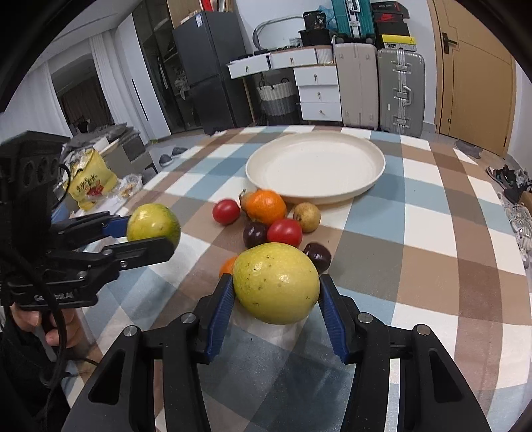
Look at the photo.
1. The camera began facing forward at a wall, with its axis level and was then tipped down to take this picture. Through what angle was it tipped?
40 deg
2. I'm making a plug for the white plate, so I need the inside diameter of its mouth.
7.5 inches
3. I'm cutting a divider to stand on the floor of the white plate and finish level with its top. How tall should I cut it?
1.0 inches
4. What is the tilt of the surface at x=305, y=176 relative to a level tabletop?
1 deg
